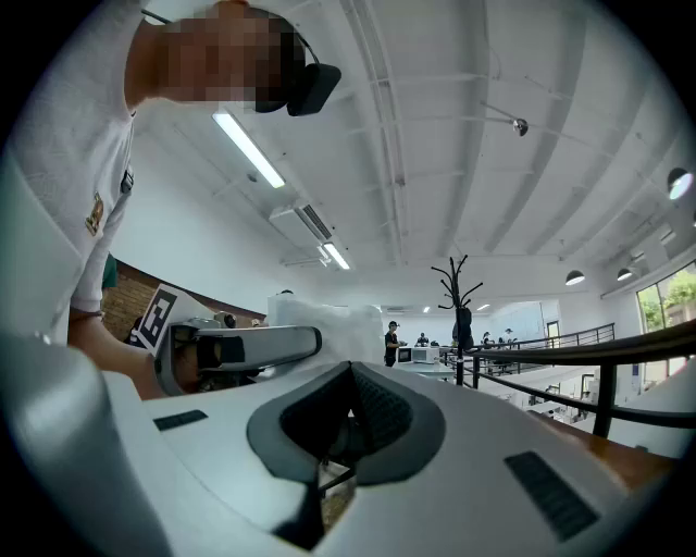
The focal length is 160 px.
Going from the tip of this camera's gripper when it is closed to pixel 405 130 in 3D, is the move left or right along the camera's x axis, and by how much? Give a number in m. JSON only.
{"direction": "right", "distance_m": 0.818}

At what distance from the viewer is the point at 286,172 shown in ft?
7.77

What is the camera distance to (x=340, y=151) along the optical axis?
7.268 ft

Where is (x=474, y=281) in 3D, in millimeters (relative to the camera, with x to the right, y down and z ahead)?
(3723, 37, 4259)

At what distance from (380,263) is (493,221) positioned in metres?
3.46

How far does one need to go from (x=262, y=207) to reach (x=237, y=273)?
1.50 metres

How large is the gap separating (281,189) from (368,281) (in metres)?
3.73

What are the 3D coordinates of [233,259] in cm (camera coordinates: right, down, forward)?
(-246.7, -43.3, 305.1)

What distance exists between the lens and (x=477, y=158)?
6.182ft

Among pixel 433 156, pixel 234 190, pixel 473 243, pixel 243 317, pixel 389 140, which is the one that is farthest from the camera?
pixel 473 243

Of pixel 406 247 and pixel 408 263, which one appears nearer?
pixel 406 247

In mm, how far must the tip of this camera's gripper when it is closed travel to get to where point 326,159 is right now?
3047

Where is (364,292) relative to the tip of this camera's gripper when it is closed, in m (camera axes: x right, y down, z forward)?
(0.489, 0.346, 5.259)

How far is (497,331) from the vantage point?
468.2 cm

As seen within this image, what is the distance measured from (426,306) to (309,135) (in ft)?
16.55

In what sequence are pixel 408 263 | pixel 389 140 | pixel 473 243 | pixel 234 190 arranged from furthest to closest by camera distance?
1. pixel 408 263
2. pixel 473 243
3. pixel 234 190
4. pixel 389 140

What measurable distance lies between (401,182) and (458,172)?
107.7 cm

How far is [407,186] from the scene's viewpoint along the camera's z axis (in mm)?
2636

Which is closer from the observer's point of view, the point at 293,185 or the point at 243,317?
the point at 293,185

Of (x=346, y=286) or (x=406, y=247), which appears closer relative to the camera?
(x=406, y=247)

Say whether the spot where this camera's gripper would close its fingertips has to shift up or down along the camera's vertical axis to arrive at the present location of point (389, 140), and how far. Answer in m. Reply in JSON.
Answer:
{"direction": "up", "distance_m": 1.990}

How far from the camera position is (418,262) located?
5.16 metres

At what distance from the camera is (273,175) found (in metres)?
1.99

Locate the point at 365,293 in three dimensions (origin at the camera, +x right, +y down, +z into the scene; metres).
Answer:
(0.516, 0.433, 5.348)

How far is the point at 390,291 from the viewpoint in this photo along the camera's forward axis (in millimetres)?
5146

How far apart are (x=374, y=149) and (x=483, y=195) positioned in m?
2.46

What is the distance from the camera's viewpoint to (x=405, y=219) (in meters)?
3.42
